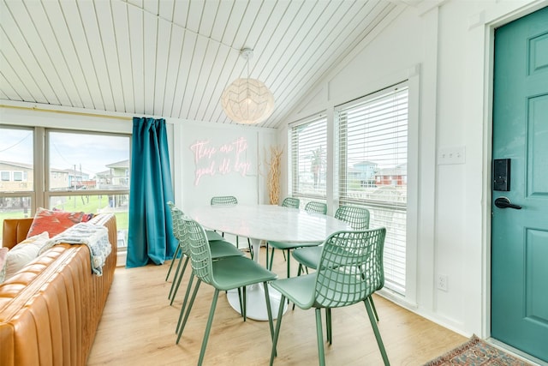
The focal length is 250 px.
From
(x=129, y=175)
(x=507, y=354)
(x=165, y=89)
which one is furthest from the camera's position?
(x=129, y=175)

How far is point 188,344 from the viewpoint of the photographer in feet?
5.49

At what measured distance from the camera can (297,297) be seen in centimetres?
129

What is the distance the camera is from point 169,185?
133 inches

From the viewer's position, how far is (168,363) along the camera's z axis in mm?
1493

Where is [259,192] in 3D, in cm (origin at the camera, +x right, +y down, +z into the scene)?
(-25, 16, 414)

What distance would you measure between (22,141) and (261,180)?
9.97 feet

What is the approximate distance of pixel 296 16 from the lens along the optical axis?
221 centimetres

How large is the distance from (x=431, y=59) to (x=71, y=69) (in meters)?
3.24

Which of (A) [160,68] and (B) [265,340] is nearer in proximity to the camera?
(B) [265,340]

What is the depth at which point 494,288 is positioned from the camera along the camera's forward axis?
5.51ft

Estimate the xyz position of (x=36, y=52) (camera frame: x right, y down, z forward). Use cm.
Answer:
(-209, -115, 219)

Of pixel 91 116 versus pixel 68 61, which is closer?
pixel 68 61

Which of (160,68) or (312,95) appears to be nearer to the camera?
(160,68)

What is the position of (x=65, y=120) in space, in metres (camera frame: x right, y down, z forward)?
(-2.52, -0.75, 3.01)

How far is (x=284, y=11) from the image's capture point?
2.14 metres

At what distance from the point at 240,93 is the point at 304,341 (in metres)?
1.98

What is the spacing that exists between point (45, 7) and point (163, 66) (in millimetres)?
912

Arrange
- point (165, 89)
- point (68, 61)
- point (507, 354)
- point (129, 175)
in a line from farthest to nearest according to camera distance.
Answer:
1. point (129, 175)
2. point (165, 89)
3. point (68, 61)
4. point (507, 354)

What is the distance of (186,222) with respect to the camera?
1510 millimetres

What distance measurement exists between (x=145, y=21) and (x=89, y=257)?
6.14 ft

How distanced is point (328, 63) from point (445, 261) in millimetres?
2290

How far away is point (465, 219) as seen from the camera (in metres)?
1.76
